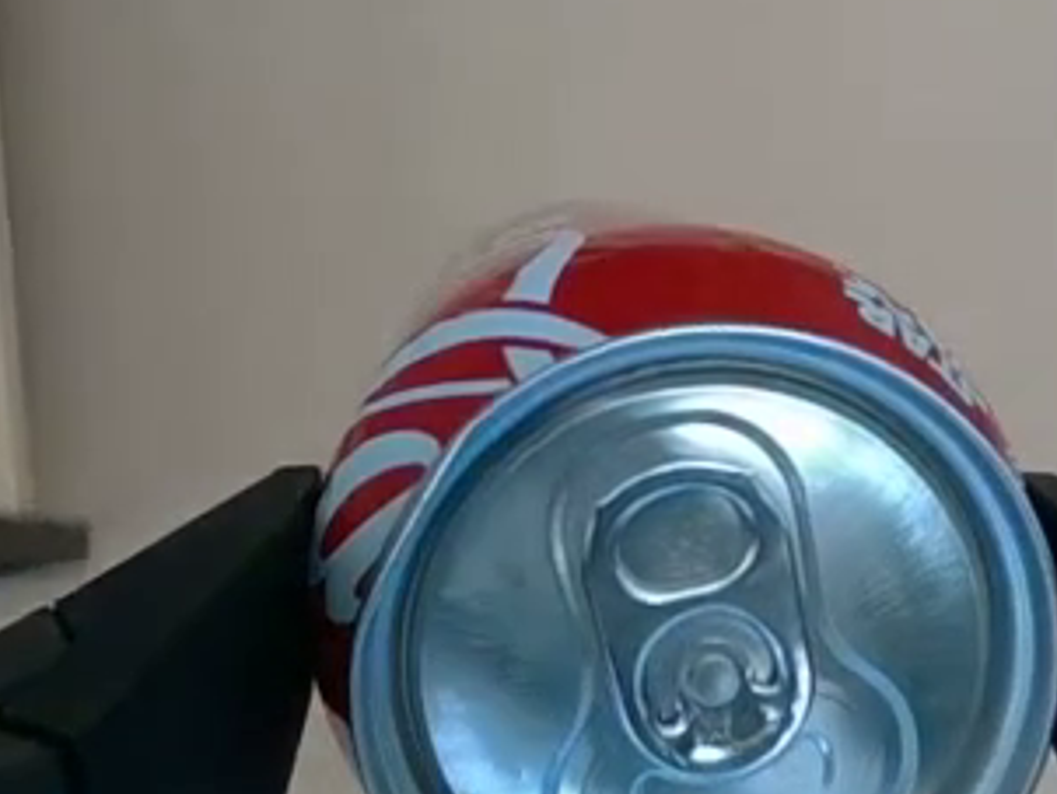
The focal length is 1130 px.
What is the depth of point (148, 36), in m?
0.341
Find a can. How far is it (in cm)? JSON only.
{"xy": [694, 648], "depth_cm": 8.7}
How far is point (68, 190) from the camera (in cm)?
32.8
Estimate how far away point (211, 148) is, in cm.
33.5
